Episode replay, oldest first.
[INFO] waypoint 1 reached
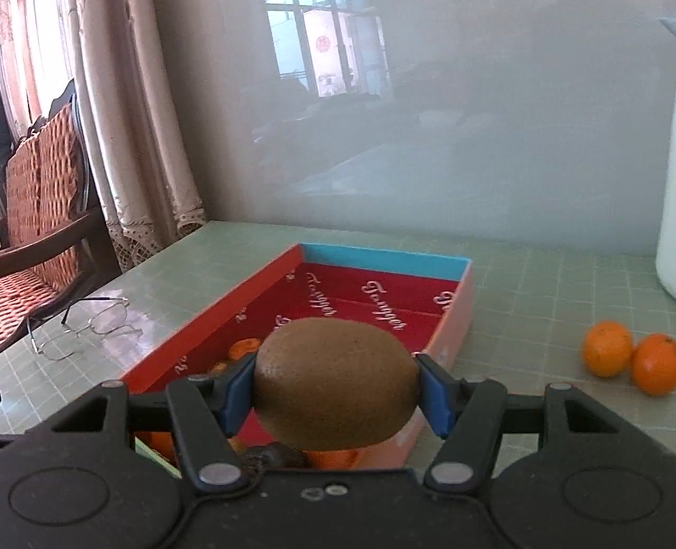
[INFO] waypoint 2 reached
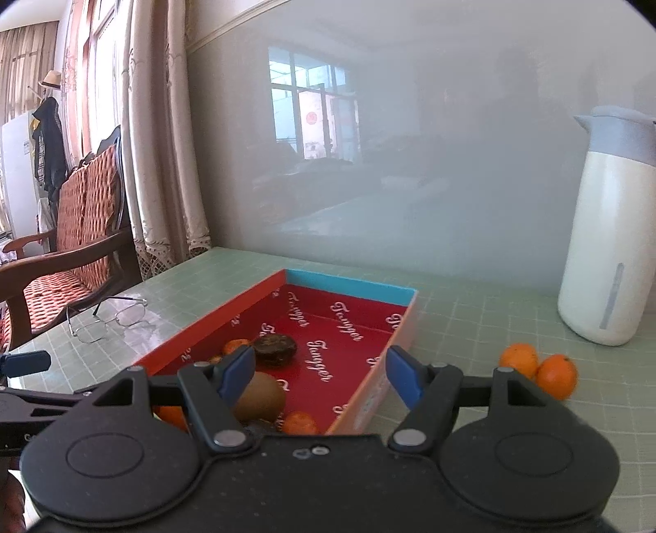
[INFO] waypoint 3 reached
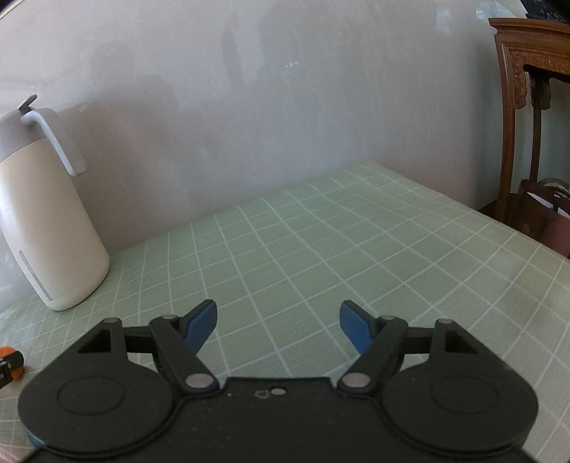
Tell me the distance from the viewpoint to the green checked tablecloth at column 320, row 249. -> 261 millimeters
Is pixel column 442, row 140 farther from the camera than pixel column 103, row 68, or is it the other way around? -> pixel column 442, row 140
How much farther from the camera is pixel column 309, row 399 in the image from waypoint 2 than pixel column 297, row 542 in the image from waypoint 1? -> 207 millimeters
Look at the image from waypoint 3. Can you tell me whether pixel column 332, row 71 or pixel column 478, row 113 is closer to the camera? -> pixel column 332, row 71
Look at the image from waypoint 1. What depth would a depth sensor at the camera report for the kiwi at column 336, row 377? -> 106 millimeters
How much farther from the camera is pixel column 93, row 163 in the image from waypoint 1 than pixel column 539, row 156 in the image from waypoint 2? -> 326 millimeters
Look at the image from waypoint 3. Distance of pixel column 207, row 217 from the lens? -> 391 millimeters
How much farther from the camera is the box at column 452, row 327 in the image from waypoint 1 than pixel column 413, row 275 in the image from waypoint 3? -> 54 millimeters
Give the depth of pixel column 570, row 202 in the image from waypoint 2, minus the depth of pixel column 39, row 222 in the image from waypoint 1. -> -746 millimeters
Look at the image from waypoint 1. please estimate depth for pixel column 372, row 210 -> 555 millimeters
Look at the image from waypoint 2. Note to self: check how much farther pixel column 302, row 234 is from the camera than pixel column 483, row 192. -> 215 millimeters
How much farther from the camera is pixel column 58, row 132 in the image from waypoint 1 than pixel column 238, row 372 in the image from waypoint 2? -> 689 millimeters
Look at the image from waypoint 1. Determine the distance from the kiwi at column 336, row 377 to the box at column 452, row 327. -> 165 millimeters
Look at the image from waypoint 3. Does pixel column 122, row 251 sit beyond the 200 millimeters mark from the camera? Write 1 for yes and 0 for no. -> 1
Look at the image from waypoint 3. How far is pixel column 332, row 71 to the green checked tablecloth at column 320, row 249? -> 323 millimeters
